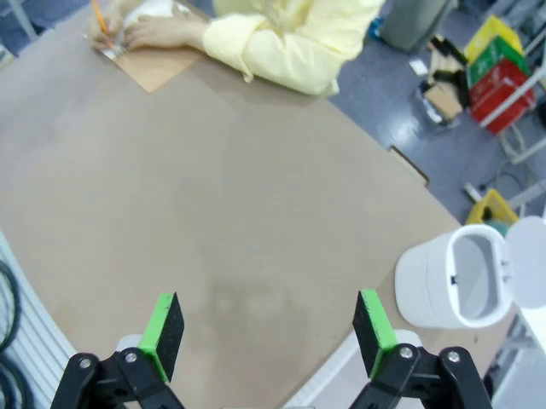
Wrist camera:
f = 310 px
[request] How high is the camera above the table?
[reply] It's 44.0 centimetres up.
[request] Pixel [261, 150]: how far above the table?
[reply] It's 0.0 centimetres up.
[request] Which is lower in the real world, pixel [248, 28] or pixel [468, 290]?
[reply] It's pixel [468, 290].
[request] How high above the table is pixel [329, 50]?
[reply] It's 9.2 centimetres up.
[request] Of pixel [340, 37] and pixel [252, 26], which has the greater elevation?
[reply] It's pixel [340, 37].
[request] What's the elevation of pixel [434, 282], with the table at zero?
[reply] Its height is 10.8 centimetres.
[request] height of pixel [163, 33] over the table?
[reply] It's 4.7 centimetres up.
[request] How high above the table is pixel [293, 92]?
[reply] Its height is 0.0 centimetres.
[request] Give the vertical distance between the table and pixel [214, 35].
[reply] Its height is 6.4 centimetres.
